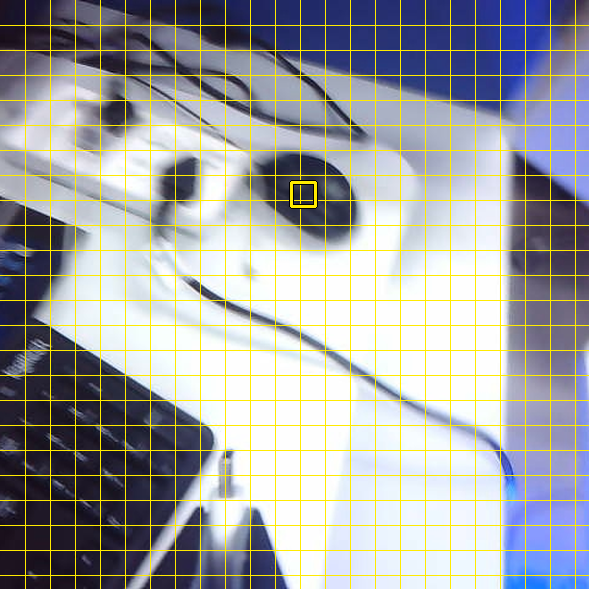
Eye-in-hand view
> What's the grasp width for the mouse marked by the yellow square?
roughly 2.5 inches
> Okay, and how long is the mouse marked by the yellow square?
Best guess, 4.0 inches.
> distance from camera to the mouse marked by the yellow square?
It's roughly 18.6 inches from the lens.
